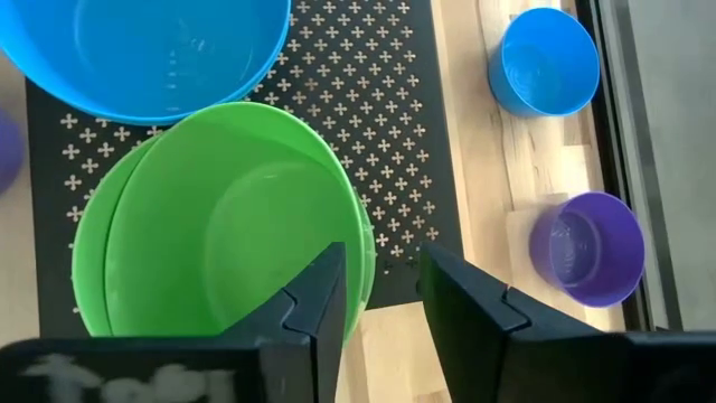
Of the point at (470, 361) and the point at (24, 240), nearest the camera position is the point at (470, 361).
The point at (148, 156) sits 149 millimetres from the camera.
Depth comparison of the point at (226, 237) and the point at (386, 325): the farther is the point at (386, 325).
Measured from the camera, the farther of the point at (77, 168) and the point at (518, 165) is the point at (518, 165).
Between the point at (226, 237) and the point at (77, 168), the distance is 86 millimetres.
